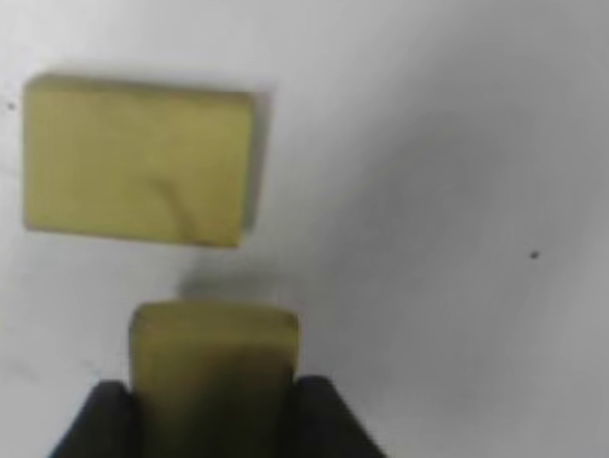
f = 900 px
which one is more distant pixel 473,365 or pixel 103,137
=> pixel 473,365
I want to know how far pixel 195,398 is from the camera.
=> 114 mm
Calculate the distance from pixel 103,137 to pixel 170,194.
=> 13 mm
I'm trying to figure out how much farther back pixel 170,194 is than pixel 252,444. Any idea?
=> 21 mm
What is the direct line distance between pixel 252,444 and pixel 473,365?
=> 61 mm
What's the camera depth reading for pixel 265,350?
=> 114 mm
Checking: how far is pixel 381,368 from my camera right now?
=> 163 mm
